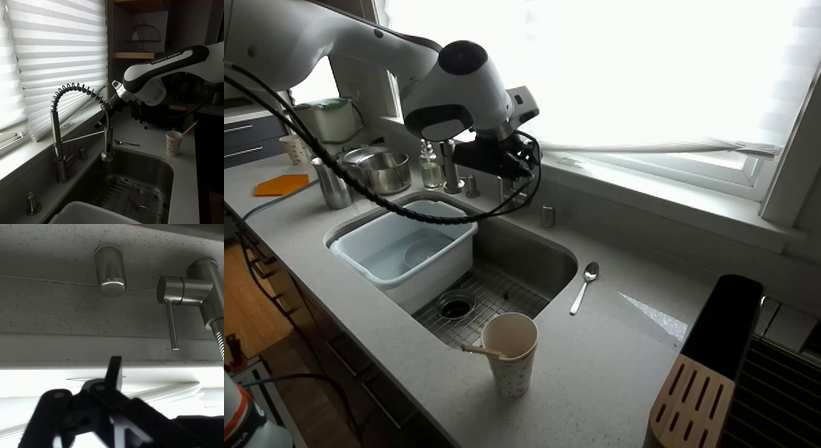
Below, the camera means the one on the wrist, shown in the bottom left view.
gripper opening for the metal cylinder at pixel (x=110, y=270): 4.2 centimeters.
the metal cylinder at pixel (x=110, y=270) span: 8.0 centimeters.
